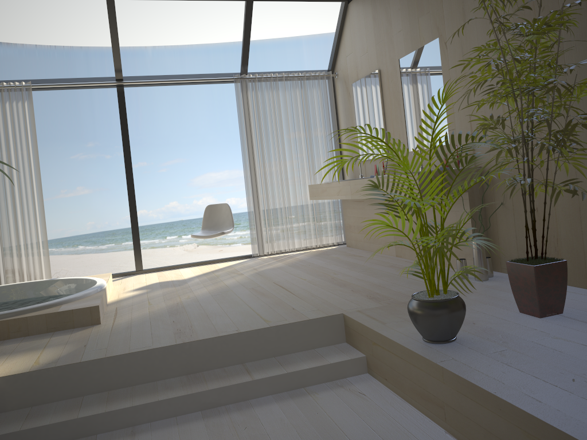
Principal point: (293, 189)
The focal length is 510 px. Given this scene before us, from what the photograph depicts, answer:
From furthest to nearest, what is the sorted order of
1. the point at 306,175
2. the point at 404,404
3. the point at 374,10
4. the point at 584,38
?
the point at 306,175, the point at 374,10, the point at 584,38, the point at 404,404

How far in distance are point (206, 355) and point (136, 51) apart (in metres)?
14.4

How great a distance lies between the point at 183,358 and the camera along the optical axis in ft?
8.84

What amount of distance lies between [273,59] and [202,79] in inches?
428

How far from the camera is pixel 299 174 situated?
5923 mm

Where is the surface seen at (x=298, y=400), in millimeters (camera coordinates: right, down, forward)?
(24, 1020, 2456)

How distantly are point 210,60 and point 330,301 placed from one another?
542 inches

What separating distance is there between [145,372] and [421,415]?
1.40 meters

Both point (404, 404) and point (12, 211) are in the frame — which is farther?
point (12, 211)

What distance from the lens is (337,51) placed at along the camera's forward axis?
600 centimetres

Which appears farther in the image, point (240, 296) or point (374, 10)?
point (374, 10)

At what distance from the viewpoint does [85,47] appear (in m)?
14.9

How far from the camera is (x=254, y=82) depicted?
19.2ft

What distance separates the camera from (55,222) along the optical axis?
14360mm

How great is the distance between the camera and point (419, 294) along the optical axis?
92.9 inches

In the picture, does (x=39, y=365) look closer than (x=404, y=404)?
No

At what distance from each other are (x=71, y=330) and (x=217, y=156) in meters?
12.9

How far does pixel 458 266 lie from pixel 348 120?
2.77 m

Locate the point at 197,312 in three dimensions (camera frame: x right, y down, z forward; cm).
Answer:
(-64, 82, 338)

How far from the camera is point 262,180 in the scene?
5.83 meters

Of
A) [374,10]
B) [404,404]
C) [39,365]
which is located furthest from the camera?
[374,10]

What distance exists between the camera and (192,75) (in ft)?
18.8

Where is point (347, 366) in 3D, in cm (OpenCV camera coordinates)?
(28, 93, 267)
